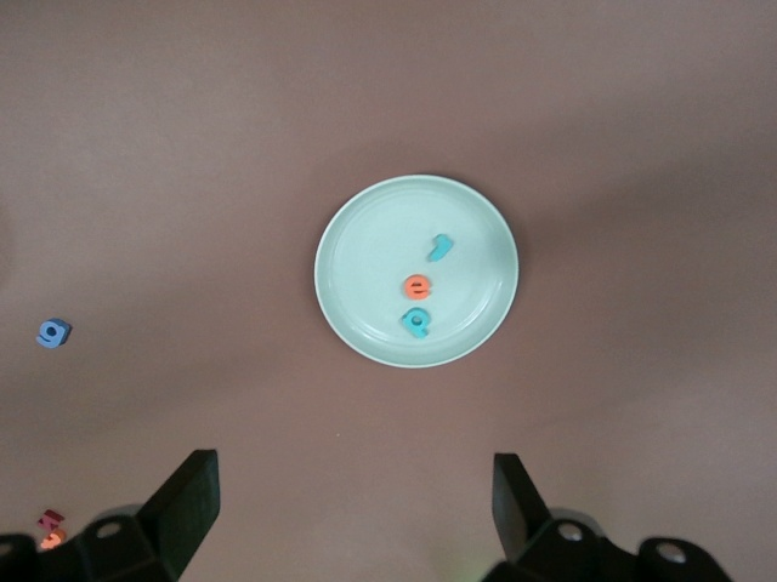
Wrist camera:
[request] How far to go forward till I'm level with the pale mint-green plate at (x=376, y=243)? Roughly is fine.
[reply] 0.31 metres
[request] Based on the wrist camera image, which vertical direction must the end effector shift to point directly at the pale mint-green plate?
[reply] up
